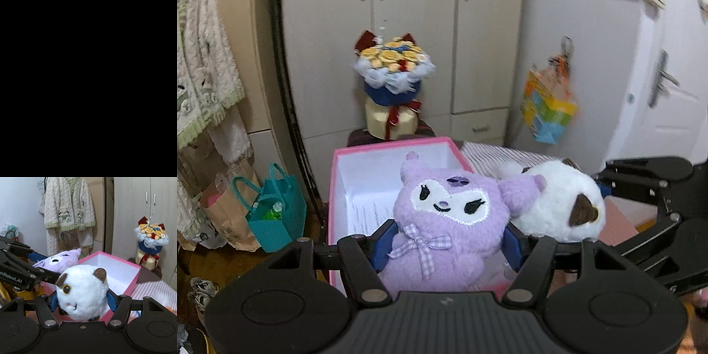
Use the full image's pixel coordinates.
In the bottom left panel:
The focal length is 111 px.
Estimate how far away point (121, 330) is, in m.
0.051
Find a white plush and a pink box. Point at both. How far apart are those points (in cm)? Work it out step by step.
White plush: pixel (82, 291), depth ≈ 10.3 cm
Pink box: pixel (133, 281), depth ≈ 33.1 cm
Offset across the image ≈ 16.6 cm
Depth offset = 33.1 - 10.3 = 22.8 cm
Straight-line distance = √(offset across the image² + depth offset²) = √(16.6² + 22.8²) = 28.2 cm
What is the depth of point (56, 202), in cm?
86.1
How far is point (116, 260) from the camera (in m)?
0.436
